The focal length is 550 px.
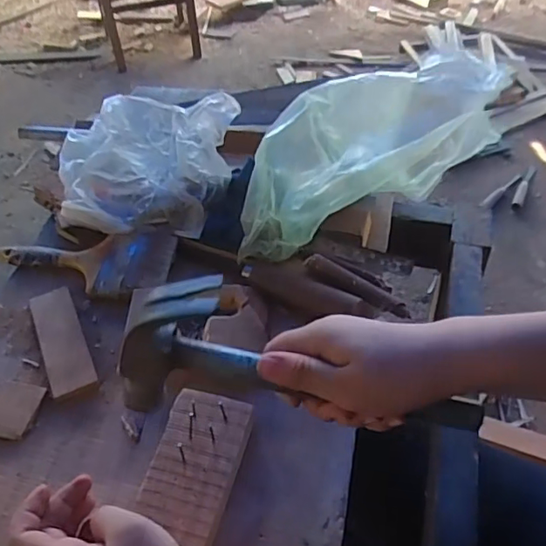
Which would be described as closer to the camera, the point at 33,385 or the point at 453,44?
the point at 33,385

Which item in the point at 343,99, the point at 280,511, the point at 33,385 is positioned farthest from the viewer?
the point at 343,99

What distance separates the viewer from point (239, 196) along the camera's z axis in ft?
2.074

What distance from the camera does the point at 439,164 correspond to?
1.999 ft

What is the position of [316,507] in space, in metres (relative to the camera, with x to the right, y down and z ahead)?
(0.034, 0.187, 0.441)

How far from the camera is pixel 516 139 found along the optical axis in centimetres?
210.7

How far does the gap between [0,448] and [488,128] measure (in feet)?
1.997

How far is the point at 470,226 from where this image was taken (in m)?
0.684

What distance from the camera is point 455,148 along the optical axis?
608 millimetres

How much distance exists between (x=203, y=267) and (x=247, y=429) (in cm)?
22.1

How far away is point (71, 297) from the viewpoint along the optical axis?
60.5 cm

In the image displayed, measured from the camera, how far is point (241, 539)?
0.423 metres

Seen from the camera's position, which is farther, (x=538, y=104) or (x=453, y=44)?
(x=453, y=44)

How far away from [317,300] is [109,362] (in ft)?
0.717

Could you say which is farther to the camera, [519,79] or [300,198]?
[519,79]

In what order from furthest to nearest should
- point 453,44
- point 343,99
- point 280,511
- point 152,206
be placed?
point 453,44
point 152,206
point 343,99
point 280,511

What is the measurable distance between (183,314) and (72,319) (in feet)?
1.086

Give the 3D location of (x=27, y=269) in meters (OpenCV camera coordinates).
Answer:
(-0.284, -0.004, 0.637)

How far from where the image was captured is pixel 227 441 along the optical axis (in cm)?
45.4

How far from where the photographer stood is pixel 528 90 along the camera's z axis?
2304 mm

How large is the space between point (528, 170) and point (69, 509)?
190.3 centimetres

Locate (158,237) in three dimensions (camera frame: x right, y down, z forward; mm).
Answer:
(-135, -41, 648)

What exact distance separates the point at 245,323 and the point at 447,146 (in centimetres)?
28.6
